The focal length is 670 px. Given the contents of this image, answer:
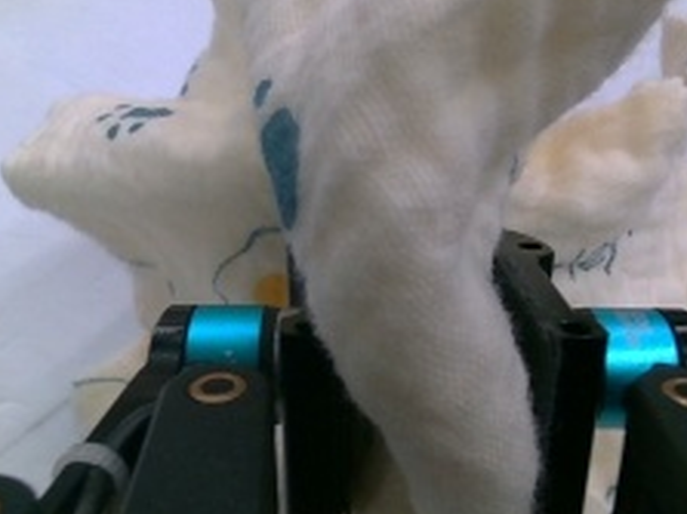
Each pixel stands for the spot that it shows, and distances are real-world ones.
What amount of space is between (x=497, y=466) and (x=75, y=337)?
0.453 ft

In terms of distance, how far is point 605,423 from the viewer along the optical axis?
3.34 inches

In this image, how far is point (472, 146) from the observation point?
71mm

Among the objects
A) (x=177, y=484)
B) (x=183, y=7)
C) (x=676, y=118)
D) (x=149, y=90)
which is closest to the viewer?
(x=177, y=484)

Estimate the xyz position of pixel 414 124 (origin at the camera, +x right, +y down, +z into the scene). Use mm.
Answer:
(7, -14, 69)

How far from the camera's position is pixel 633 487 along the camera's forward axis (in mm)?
75

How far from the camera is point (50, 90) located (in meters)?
0.24

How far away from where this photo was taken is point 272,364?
8.6cm

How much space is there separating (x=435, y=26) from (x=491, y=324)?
0.03 meters

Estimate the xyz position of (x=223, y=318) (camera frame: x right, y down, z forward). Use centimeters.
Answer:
(-1.6, 0.8, 8.9)

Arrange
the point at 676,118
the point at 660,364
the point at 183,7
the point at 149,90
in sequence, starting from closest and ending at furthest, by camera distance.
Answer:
the point at 660,364
the point at 676,118
the point at 149,90
the point at 183,7

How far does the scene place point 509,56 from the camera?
72 millimetres

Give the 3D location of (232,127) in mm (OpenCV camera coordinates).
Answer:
(-17, -20, 104)

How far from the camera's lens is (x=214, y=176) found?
0.10 metres

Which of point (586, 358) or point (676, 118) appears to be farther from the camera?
point (676, 118)

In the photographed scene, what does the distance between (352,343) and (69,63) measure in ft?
0.71

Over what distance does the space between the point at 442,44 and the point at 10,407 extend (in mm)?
148

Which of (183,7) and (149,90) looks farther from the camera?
(183,7)

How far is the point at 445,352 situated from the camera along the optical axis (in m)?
0.07

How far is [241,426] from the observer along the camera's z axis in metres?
0.07

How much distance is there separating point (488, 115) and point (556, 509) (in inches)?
2.02

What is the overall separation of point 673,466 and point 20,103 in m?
0.23

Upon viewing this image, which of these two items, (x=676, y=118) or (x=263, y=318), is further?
(x=676, y=118)
